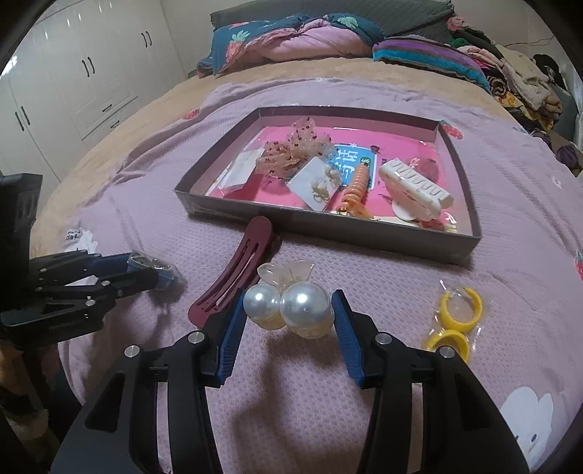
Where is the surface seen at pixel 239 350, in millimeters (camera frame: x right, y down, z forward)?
(-36, 81, 147)

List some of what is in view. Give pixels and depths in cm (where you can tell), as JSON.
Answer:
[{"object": "rumpled teal-and-pink strawberry quilt", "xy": [291, 37]}, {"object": "striped purple-and-teal pillow", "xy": [430, 54]}, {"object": "mauve blanket", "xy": [328, 404], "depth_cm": 11.6}, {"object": "bed", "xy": [328, 73], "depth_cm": 60.1}]

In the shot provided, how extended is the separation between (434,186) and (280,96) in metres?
0.416

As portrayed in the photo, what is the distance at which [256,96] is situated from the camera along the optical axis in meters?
0.461

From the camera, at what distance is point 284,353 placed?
5.62 inches

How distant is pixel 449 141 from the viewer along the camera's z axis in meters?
0.214

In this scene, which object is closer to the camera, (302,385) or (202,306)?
(302,385)

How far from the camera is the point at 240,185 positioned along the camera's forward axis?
0.755ft

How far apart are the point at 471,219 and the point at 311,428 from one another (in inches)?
8.18

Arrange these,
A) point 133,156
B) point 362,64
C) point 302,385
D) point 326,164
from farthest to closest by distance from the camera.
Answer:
point 362,64
point 133,156
point 326,164
point 302,385

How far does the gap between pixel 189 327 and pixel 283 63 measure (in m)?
1.208

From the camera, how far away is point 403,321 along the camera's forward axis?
13.9 cm

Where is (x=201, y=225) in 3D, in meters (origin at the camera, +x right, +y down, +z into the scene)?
(-0.096, -0.016, 0.232)

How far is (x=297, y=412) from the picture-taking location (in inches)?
4.54

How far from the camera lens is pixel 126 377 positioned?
4.7 centimetres

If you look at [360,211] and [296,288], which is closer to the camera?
[296,288]

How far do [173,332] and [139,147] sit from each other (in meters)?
0.412

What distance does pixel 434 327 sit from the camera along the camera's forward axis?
0.130m
